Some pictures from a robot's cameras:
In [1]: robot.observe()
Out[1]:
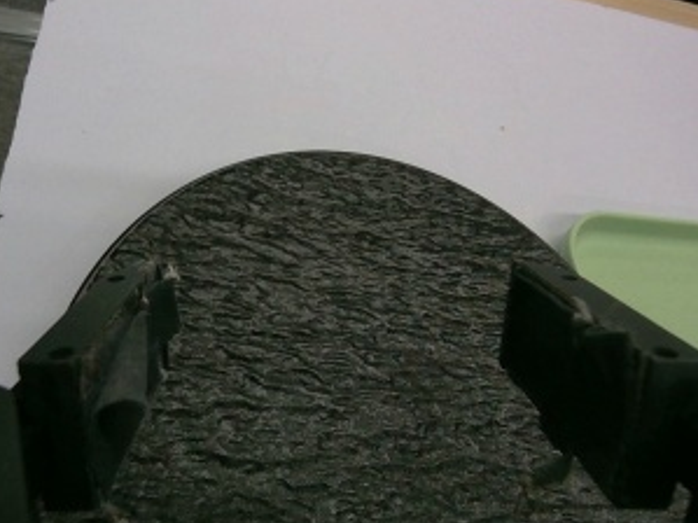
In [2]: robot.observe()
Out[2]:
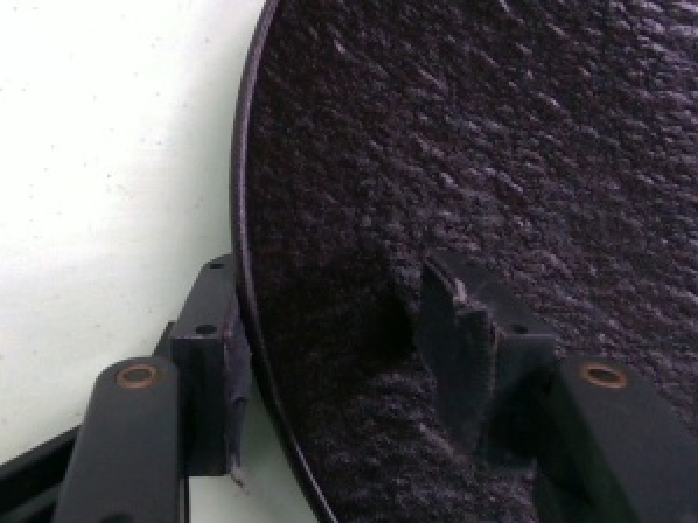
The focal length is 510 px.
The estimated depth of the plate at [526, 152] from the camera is 13.4 cm.
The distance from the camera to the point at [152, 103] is 10.5 cm.
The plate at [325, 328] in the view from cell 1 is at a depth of 17.6 cm.
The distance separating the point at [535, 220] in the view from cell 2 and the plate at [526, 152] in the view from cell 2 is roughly 1.8 cm.
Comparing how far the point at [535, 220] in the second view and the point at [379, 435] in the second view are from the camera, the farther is the point at [535, 220] in the second view.
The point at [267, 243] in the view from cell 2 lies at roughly 8.8 cm from the camera.
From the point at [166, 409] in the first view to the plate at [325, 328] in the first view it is 5.9 cm.
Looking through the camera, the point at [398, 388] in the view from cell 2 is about 9.8 cm away.
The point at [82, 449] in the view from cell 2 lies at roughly 5.2 cm from the camera.
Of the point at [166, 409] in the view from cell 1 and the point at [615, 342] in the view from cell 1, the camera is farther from the point at [166, 409] in the view from cell 1.
